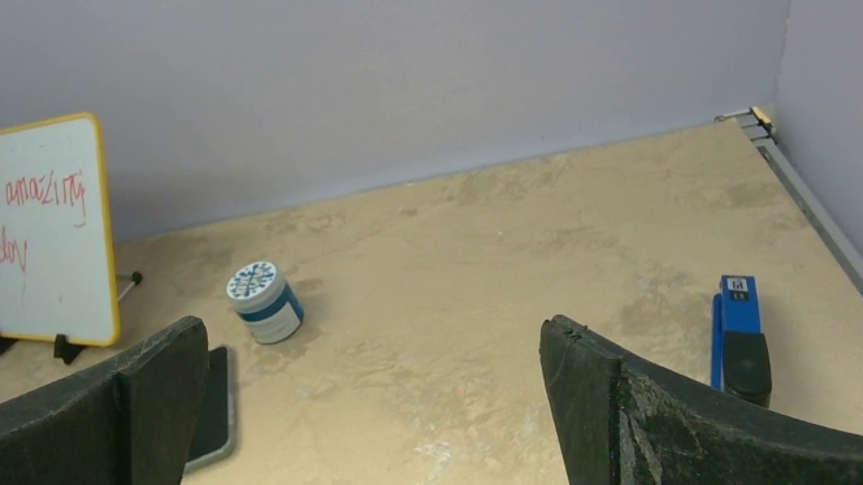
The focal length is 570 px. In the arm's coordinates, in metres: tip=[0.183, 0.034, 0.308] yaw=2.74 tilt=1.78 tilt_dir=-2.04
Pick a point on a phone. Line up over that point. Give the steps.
Phone: at (213, 432)
Where the gripper would land: below the image
Error right in the image ≈ -0.261 m
Error up in the image ≈ 0.217 m
Image right, in the arm's axes = (cos(yaw), sin(yaw)) = (cos(2.74), sin(2.74)) = (-0.920, 0.391)
Image up, in the arm's axes = (-sin(yaw), cos(yaw)) = (-0.391, -0.920)
Move = error right × image right + error up × image up = -0.261 × (-0.920, 0.391) + 0.217 × (-0.391, -0.920) = (0.155, -0.302) m
Goal = tip + move = (0.183, 0.034) + (0.155, -0.302) = (0.338, -0.268) m
Distance to move = √(0.155² + (-0.302)²) = 0.339 m
Already lined up (within 0.02 m)? 0.339 ≥ 0.02, so no
